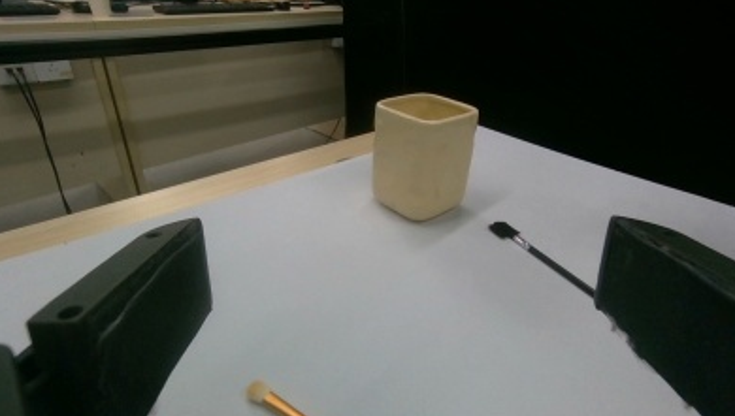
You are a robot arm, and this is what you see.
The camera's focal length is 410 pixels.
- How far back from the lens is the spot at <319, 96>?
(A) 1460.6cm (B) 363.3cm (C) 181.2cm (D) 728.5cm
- C
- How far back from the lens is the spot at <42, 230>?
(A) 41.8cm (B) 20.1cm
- A
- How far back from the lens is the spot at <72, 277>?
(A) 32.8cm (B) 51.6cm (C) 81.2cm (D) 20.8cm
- A
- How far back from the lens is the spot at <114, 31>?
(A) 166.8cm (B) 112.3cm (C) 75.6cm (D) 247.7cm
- B
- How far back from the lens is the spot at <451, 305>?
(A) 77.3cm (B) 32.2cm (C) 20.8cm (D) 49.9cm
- B
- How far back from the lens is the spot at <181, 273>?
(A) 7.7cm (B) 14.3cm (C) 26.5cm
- A
